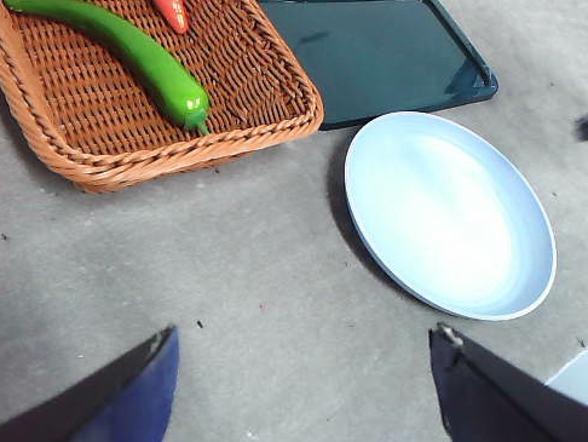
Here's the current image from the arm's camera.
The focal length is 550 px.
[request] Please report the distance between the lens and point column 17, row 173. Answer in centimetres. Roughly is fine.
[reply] 35 cm.
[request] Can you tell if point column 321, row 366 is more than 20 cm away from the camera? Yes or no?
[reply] Yes.
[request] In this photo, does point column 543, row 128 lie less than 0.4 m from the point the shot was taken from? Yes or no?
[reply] No.
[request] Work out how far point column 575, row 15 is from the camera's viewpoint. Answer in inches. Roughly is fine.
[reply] 31 in.
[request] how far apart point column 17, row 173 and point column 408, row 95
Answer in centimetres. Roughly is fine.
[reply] 35 cm.
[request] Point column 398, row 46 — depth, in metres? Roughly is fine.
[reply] 0.57 m.
